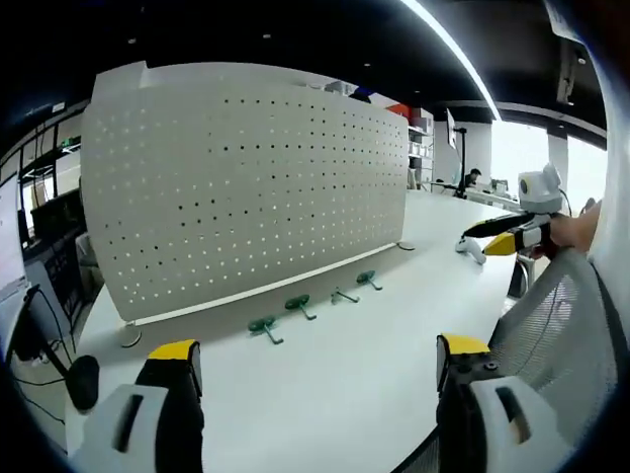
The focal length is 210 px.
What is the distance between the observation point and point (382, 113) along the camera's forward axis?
17.27 inches

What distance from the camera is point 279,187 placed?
354mm

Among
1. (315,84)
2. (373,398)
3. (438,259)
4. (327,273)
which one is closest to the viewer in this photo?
(373,398)

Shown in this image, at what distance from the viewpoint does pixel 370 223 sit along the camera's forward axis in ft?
1.675

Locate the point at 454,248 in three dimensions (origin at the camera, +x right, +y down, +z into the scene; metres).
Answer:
(0.434, 0.035, 0.564)

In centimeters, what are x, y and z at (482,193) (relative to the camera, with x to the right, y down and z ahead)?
(266.8, -70.0, 259.0)

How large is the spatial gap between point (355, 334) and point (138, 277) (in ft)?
1.142

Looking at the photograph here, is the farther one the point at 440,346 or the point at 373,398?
the point at 373,398

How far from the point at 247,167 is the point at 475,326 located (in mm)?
454

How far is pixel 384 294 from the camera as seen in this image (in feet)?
1.223

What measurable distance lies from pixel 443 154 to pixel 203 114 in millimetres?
5519

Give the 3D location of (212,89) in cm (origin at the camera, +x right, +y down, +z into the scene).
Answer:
(-15.3, -22.1, 23.9)

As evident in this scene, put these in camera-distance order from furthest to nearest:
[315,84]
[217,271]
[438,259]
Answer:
[315,84] → [438,259] → [217,271]

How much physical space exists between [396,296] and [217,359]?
31.6 centimetres

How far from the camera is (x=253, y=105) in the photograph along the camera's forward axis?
0.930 feet

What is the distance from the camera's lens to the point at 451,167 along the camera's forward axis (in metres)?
4.184

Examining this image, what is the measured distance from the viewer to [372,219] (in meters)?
0.513

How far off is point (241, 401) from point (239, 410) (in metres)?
0.013

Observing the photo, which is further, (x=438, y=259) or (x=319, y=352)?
(x=438, y=259)

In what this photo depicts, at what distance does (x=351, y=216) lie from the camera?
0.467 meters

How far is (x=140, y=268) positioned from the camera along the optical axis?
248 millimetres

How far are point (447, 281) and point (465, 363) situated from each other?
40.7cm

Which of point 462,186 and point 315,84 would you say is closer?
point 462,186
